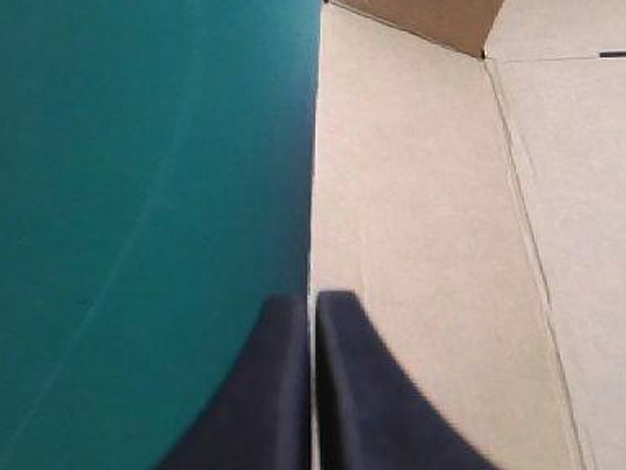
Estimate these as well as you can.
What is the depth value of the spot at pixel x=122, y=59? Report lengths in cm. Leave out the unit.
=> 47.0
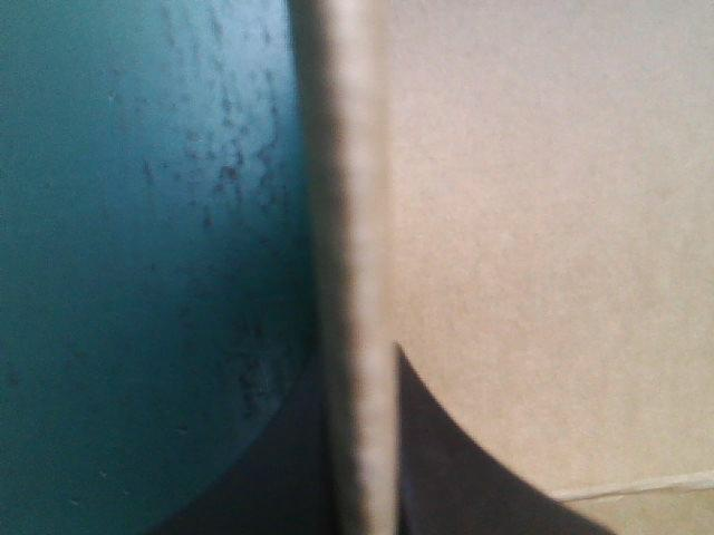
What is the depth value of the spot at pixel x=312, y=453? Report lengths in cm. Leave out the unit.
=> 7.7
